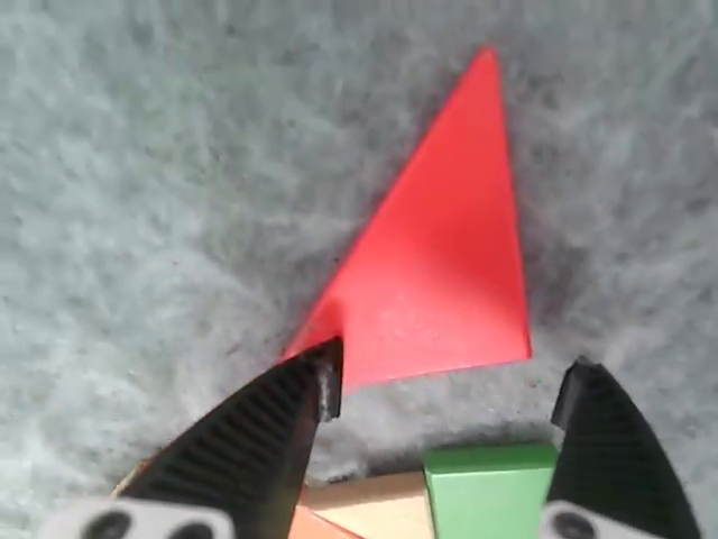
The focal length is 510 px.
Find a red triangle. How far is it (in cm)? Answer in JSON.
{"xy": [424, 297], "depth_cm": 11.1}
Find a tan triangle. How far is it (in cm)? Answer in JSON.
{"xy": [387, 505], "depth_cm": 14.0}
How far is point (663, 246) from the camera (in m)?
0.109
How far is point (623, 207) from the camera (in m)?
0.107
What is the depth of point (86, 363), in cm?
13.5
